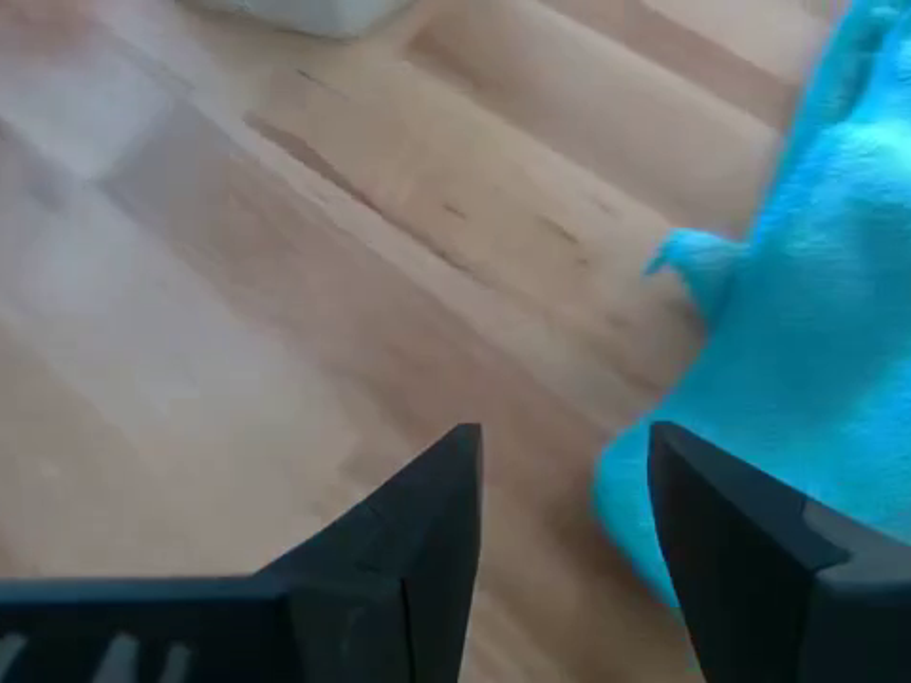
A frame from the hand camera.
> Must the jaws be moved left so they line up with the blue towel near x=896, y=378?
No.
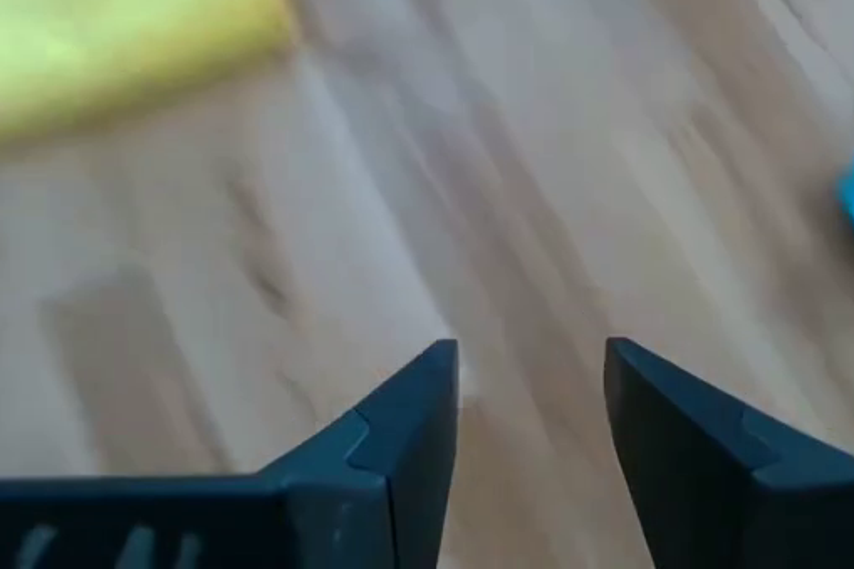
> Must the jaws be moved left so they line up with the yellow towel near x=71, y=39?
Yes.
